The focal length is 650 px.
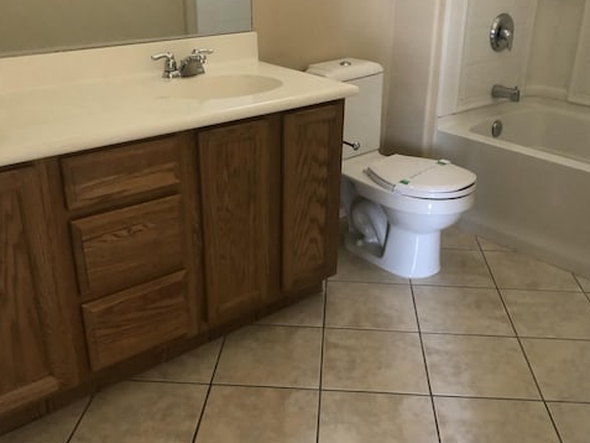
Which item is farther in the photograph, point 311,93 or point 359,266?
point 359,266

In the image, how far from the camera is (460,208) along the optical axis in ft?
8.08

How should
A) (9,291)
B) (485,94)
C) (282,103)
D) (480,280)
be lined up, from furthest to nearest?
(485,94) → (480,280) → (282,103) → (9,291)

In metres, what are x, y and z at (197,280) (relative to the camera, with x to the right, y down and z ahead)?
(-0.30, 0.18, 2.02)

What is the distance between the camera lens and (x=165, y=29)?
2252 mm

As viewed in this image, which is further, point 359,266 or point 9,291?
point 359,266

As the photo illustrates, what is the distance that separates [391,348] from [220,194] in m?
0.79

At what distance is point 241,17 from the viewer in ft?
8.00

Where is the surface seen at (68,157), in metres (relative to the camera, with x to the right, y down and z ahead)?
(-0.55, -0.16, 1.60)

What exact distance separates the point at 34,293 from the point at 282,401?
779mm

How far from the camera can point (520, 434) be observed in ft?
5.99

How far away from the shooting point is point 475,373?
2.08 metres

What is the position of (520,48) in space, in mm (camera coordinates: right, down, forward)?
(1170, -897, 3315)

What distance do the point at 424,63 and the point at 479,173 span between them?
0.56 metres

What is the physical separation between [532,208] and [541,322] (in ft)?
2.03

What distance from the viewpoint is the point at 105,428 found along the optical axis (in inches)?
73.0

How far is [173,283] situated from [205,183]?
0.32 meters

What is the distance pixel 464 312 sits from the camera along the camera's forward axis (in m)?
2.41

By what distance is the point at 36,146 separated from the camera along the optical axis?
1528 millimetres

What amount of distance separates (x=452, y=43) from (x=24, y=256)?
2.11 m

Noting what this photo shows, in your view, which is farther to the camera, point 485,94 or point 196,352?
point 485,94

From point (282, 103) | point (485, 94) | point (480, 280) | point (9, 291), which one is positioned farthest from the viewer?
point (485, 94)

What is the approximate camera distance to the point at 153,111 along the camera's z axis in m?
1.81
